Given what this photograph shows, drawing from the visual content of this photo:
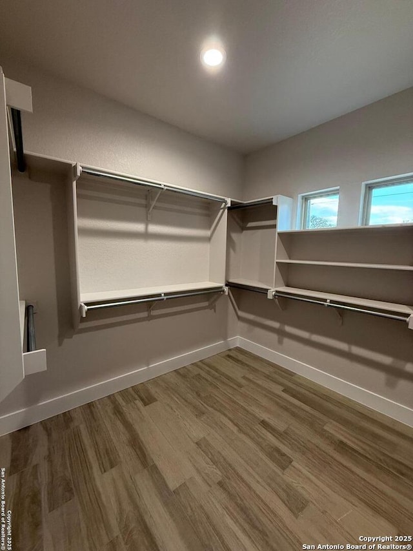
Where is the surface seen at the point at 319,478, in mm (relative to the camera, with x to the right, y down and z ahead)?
(730, 1314, 1477)

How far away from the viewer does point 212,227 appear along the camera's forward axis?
9.43 feet

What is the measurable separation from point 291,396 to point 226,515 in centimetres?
125

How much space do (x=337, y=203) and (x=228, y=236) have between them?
1308 mm

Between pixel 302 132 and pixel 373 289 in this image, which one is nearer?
pixel 373 289

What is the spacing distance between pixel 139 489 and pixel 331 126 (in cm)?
336

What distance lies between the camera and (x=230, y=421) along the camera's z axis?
1936 mm

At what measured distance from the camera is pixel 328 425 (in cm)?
192

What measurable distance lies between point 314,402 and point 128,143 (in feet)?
10.0

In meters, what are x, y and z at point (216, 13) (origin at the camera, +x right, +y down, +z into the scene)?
(0.06, -1.46, 1.27)

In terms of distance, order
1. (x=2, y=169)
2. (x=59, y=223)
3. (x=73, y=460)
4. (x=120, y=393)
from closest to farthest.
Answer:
(x=2, y=169) < (x=73, y=460) < (x=59, y=223) < (x=120, y=393)

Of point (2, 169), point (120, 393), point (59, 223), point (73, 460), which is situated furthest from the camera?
point (120, 393)

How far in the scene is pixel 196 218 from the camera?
9.07 feet

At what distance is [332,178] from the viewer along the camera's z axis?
2.31m

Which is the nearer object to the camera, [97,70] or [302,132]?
[97,70]

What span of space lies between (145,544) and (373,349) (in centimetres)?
220

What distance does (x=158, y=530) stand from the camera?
1.18 m

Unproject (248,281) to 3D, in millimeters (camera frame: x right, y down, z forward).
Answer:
(566, 79, 3094)

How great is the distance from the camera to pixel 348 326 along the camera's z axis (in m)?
2.27

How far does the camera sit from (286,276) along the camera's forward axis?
273 cm

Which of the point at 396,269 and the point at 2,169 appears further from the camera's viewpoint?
the point at 396,269

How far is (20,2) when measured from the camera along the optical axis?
4.07ft

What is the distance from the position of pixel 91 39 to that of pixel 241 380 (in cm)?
309
